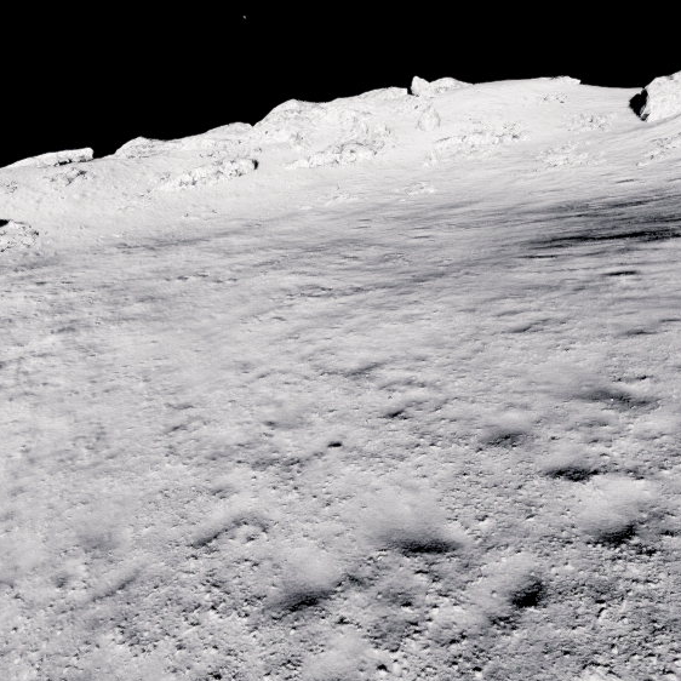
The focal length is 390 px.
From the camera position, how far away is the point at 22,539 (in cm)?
770

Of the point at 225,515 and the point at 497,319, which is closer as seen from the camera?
the point at 225,515

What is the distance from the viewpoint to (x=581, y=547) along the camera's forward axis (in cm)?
477

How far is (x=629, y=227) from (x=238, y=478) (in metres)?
18.2

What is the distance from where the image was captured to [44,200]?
4281cm

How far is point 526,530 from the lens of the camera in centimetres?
515

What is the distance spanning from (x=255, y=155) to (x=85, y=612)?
56.3 metres

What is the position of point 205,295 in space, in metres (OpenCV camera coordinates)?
(-6.83, -2.31, 19.28)

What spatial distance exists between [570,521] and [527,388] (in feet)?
10.1

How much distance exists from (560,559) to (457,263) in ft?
42.6

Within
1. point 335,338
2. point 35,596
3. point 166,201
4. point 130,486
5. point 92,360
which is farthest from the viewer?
point 166,201

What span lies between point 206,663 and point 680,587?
211 inches

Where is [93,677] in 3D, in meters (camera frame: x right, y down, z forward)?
(-3.21, 4.38, 5.00)

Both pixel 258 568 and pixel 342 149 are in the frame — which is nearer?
pixel 258 568

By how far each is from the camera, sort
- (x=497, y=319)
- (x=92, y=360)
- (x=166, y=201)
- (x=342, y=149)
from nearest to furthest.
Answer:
(x=497, y=319)
(x=92, y=360)
(x=166, y=201)
(x=342, y=149)

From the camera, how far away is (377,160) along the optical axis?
157 ft

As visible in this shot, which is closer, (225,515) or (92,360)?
(225,515)

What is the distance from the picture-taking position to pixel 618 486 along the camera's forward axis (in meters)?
5.36

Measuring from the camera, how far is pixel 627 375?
24.0 ft

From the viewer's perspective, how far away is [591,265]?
12.6m

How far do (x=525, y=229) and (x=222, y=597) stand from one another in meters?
20.4

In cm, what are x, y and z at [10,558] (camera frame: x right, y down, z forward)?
(-639, 420, 735)

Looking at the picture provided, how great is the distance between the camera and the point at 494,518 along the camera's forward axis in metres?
5.42
